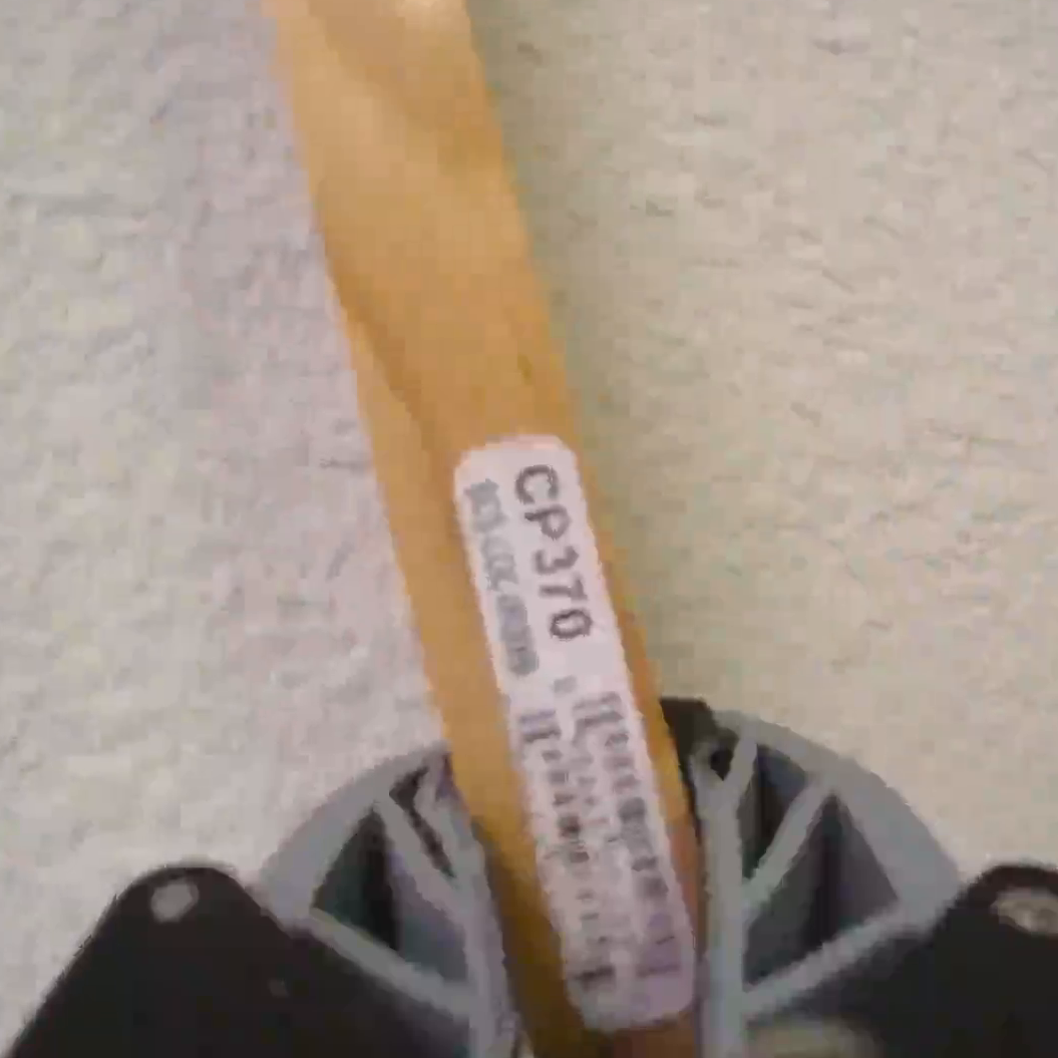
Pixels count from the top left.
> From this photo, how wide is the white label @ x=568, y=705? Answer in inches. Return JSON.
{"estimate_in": 0.4}
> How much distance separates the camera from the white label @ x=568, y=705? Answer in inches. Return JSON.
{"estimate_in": 3.1}
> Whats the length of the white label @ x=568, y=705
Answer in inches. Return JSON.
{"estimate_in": 2.1}
